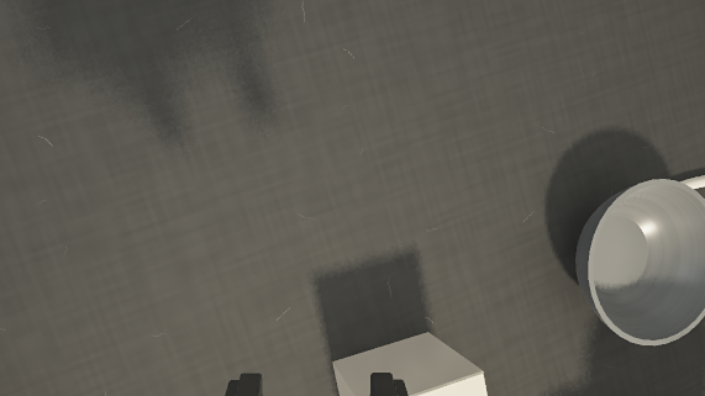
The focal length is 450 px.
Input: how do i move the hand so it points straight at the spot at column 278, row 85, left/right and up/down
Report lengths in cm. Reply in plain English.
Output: Jog 1.9 centimetres left and 9.1 centimetres up.
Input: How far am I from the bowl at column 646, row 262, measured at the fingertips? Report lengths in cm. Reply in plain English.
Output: Close to 24.6 centimetres.
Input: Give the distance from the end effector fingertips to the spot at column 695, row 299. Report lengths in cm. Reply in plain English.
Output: Looks like 25.0 centimetres.
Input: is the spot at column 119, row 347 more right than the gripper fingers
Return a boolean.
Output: false
